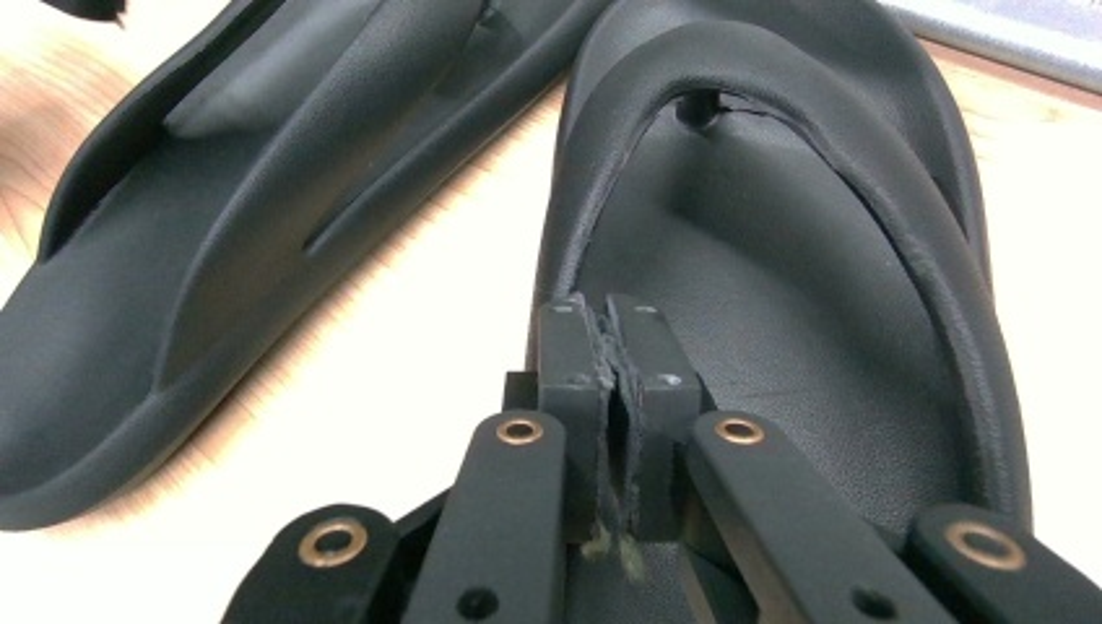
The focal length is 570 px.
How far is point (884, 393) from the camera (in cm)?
11.7
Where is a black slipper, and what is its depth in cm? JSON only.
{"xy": [269, 154], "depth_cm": 14.8}
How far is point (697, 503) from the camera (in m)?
0.071
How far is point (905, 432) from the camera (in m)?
0.112
